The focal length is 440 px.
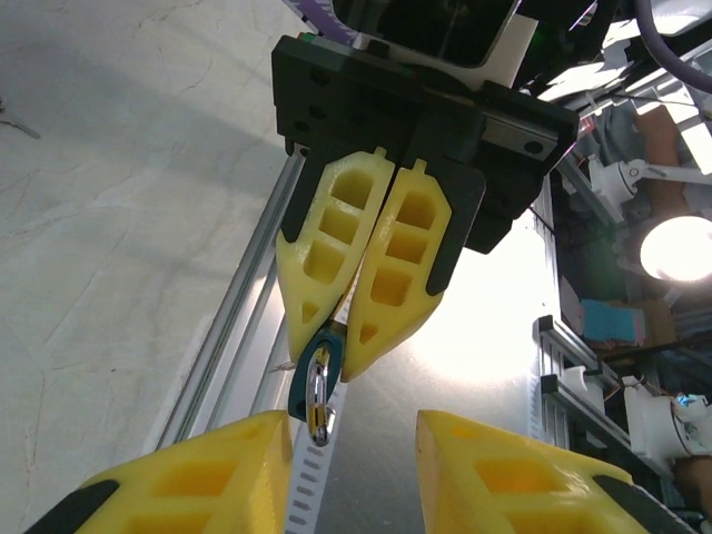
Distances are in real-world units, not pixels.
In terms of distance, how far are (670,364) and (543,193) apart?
2930 mm

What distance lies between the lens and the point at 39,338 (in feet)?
0.897

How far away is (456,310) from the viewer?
0.599 metres

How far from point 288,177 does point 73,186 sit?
205mm

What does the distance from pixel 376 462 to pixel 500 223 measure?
1.082 feet

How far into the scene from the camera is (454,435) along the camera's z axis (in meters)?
0.077

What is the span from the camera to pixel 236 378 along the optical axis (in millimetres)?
353

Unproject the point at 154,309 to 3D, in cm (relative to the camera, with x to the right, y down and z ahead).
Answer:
(-14.7, 3.1, 32.7)

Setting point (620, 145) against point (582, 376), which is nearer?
point (582, 376)

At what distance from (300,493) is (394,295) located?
296 millimetres

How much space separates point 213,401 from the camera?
0.334 metres

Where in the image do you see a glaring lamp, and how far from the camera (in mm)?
(678, 248), 796 mm

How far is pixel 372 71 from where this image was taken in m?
0.134

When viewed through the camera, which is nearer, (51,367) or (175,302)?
(51,367)

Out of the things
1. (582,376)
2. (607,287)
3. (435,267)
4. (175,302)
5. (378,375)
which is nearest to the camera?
(435,267)

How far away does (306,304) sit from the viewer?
4.96 inches

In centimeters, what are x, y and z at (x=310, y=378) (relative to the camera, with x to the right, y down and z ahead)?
(-0.9, 2.7, 10.7)

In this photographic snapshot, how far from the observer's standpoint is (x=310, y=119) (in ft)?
0.503
